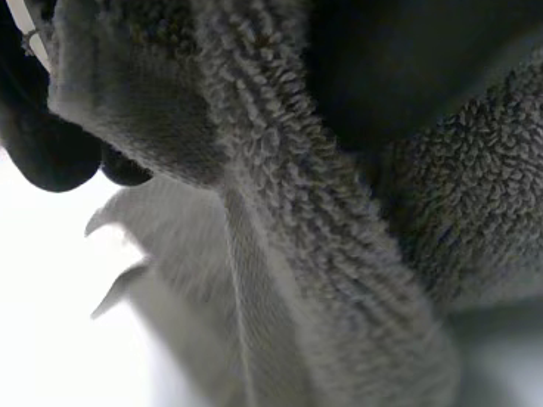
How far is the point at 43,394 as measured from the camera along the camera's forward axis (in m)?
0.237

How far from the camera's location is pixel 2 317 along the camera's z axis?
0.310 m

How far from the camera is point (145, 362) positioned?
0.737ft

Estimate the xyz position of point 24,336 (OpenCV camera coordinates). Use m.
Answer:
(-0.124, 0.067, 0.282)

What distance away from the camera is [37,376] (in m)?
0.250

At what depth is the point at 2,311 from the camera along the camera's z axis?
31.5 centimetres

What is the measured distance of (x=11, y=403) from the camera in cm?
24.3

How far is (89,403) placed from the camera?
220 millimetres

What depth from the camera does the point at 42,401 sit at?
0.234 meters

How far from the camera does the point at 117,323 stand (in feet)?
0.831
